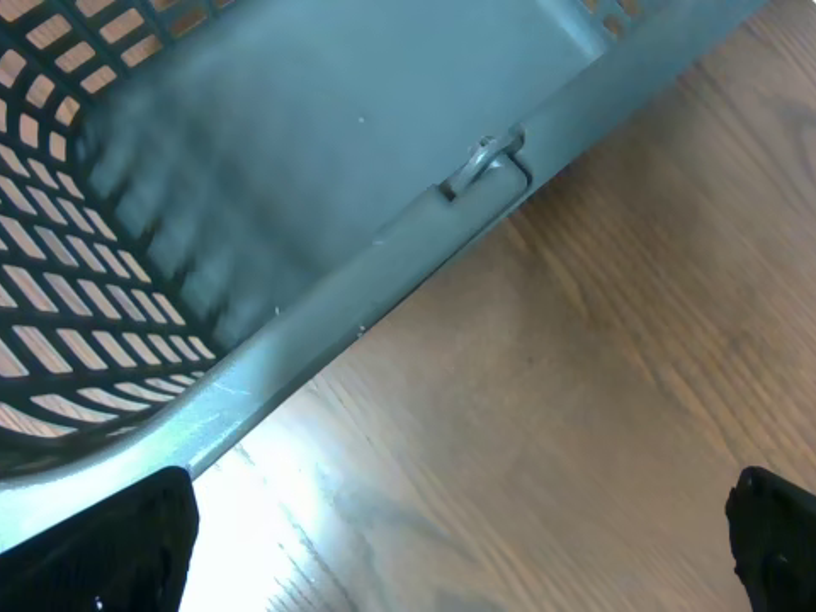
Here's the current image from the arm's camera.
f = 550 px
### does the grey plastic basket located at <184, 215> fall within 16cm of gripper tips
no

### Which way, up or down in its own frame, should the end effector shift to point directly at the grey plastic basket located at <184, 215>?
down

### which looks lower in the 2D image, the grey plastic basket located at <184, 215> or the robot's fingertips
the robot's fingertips

